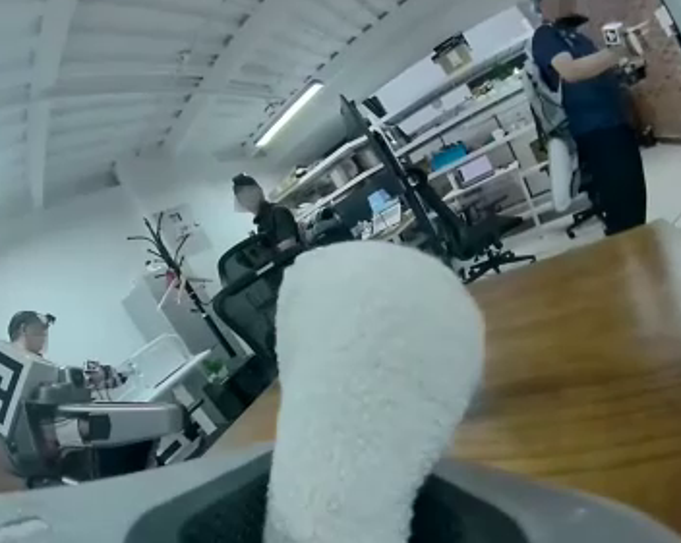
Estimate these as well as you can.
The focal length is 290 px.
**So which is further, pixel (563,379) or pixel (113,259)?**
Pixel (113,259)

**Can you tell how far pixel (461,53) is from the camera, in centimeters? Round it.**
About 262 centimetres

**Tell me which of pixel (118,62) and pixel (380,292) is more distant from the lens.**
Pixel (118,62)

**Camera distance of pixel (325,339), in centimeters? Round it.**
About 7 centimetres

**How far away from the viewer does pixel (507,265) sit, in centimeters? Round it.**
About 236 centimetres

